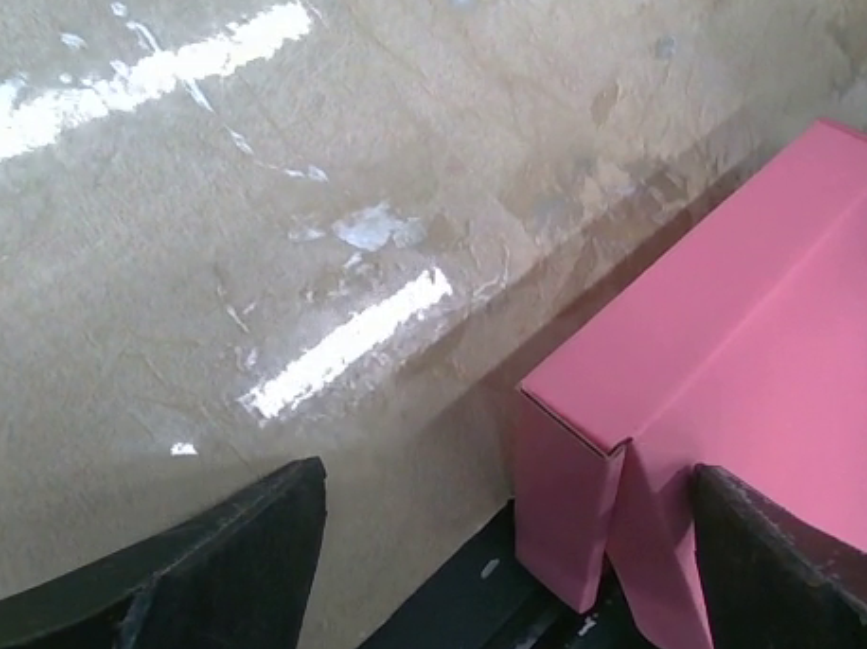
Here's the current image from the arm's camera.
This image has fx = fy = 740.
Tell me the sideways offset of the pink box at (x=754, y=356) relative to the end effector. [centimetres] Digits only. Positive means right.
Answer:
5.4
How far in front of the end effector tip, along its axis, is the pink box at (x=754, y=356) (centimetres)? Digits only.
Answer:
2.6
